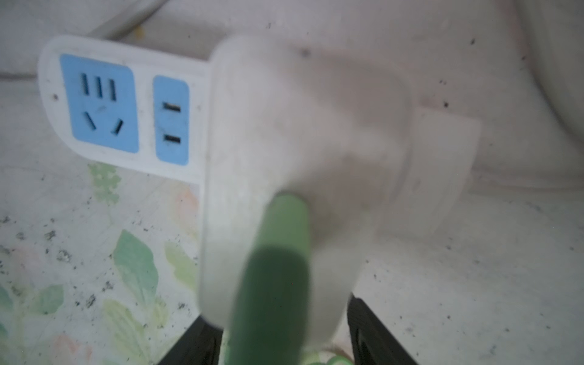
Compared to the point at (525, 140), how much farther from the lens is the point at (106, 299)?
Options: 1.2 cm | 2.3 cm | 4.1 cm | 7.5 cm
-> 4.1 cm
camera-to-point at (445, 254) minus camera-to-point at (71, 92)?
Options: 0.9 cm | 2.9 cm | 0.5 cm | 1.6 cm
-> 2.9 cm
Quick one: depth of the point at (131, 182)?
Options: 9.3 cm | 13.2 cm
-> 13.2 cm
